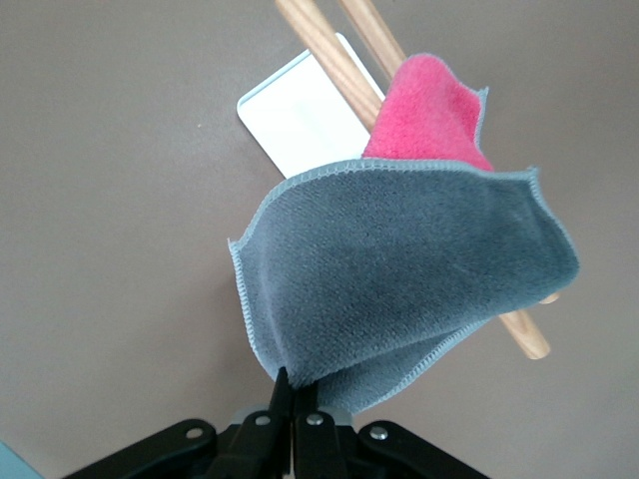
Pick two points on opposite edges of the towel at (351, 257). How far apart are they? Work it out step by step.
Physical span ≈ 11.5 cm
Opposite edges: (246, 324), (491, 170)
Apparent span = √((491 - 246)² + (324 - 170)²) = 289 px
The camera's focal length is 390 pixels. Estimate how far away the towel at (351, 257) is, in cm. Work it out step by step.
Distance from the camera = focal length · physical span / apparent span = 390 · 11.5 / 289 = 15.5 cm
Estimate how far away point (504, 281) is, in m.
0.15
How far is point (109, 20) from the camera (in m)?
0.28
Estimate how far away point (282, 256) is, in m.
0.15
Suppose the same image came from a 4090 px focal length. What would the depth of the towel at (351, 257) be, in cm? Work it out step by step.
Distance from the camera = focal length · physical span / apparent span = 4090 · 11.5 / 289 = 162.8 cm
